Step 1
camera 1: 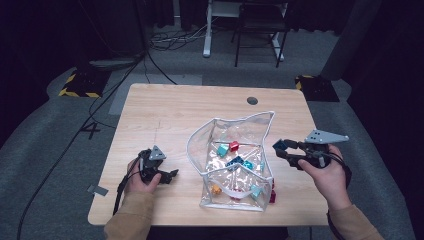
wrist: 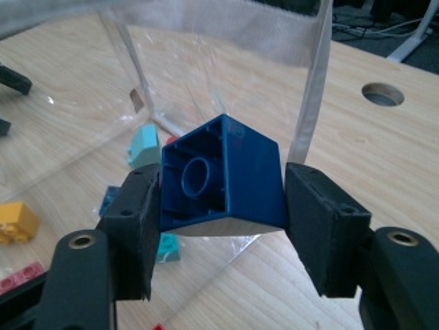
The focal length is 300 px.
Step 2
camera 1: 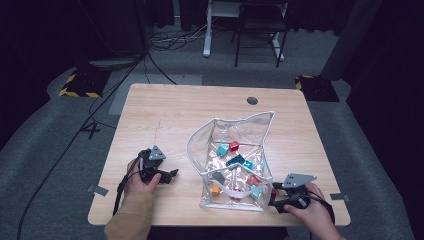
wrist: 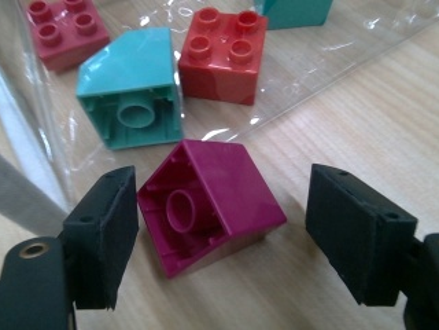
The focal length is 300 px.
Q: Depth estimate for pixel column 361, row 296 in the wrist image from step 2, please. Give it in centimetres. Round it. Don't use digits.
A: Seven centimetres
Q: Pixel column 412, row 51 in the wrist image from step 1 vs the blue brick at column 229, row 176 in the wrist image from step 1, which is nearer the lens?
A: The blue brick at column 229, row 176 in the wrist image from step 1
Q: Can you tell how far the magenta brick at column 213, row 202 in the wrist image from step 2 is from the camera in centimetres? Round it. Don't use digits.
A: Eight centimetres
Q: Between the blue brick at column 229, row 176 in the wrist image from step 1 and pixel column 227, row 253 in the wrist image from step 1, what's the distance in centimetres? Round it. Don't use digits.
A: Eighteen centimetres
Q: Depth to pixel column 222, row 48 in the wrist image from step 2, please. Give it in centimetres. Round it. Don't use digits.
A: Twelve centimetres
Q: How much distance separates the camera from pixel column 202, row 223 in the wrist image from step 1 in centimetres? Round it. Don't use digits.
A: Nine centimetres
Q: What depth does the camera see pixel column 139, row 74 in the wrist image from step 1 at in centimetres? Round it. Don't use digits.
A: Thirty centimetres
